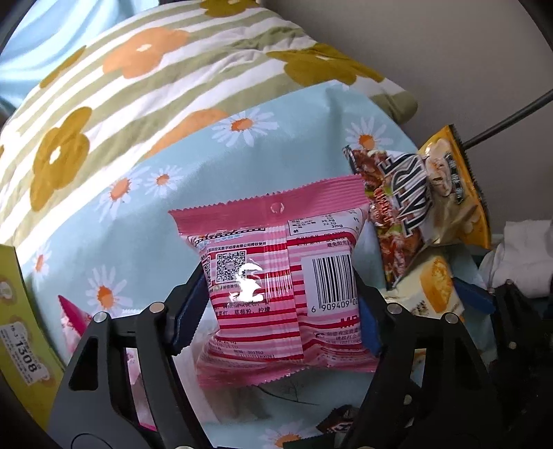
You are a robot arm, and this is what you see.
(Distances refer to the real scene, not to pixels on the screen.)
1. Between the spot at (291,353) and the spot at (242,257), what's the distance?
It's about 4.7 centimetres.
2. Determine whether the spot at (242,257) is located at a distance greater than 20 centimetres from the camera. (yes/no)
No
3. The spot at (441,225) farther than the spot at (291,353) by?
That's about 4.5 centimetres.
4. What's the distance from my viewpoint to the spot at (325,260)?
About 8.7 centimetres.
5. what is distance of the spot at (118,248) to the camera
It's about 13.8 centimetres away.
6. Please tell me the depth of the spot at (329,217) as seen from the camera.
Approximately 10.4 centimetres.
7. Work out how far the spot at (241,117) is from the camera's viewpoint.
I'd estimate 19.5 centimetres.
